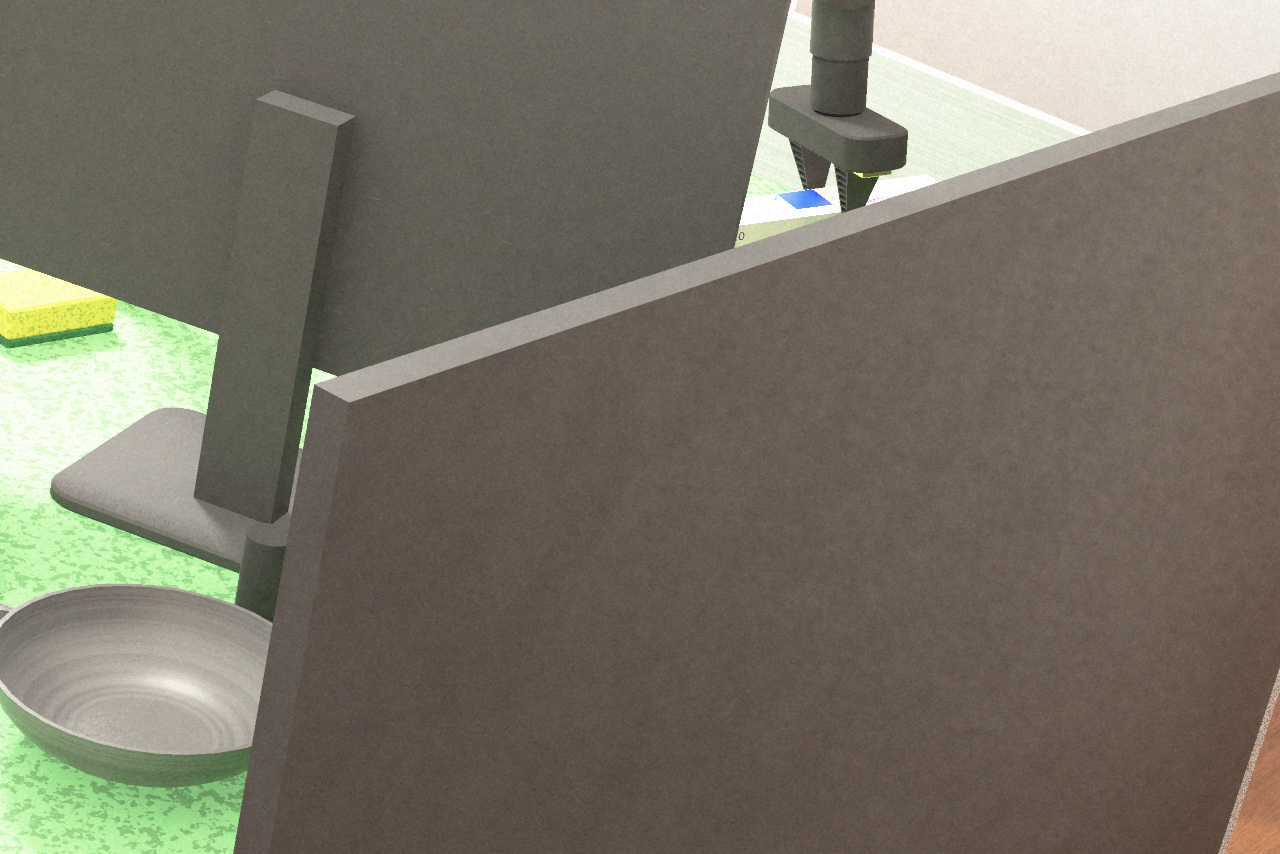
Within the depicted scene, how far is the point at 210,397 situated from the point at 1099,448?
1.903ft

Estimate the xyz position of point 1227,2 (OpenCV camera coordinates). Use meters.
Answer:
(0.557, -0.403, 2.891)

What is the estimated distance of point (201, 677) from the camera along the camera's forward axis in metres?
1.731

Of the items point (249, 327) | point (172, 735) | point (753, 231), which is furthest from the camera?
point (753, 231)

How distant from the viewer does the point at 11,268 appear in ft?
7.290

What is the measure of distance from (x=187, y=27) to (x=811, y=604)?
0.520 metres

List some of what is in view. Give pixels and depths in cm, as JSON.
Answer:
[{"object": "monitor", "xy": [353, 194], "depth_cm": 185.1}, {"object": "cylinder", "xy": [261, 569], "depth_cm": 178.3}]

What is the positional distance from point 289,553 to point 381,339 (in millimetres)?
566

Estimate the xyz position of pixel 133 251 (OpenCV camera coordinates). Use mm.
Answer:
(-319, -111, 1919)

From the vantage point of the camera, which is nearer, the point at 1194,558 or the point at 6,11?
the point at 6,11

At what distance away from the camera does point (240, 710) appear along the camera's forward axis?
1711 millimetres

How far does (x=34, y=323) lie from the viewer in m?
2.103

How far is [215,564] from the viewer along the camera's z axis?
1878 mm

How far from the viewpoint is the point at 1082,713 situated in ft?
7.178

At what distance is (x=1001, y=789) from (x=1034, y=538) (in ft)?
0.747

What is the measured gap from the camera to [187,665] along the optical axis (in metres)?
1.735

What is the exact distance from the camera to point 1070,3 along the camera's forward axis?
9.804ft

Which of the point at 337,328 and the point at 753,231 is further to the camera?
the point at 753,231
